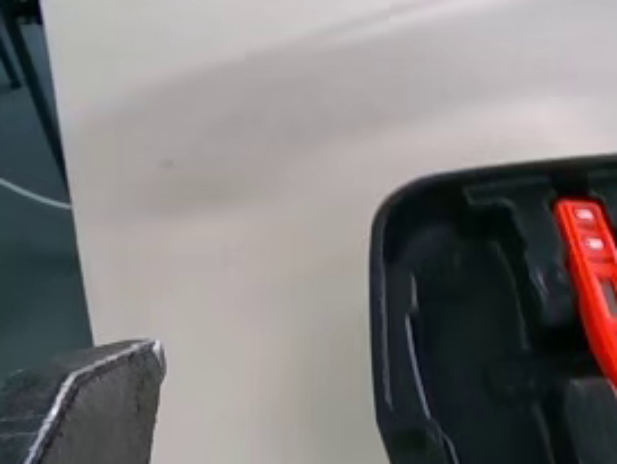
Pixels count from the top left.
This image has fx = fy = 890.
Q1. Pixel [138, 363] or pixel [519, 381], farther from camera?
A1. Pixel [519, 381].

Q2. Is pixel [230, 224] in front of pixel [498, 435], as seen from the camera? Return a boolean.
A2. False

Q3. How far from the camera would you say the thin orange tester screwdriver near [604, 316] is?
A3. 0.265 meters.

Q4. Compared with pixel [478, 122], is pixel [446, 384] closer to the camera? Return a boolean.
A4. True

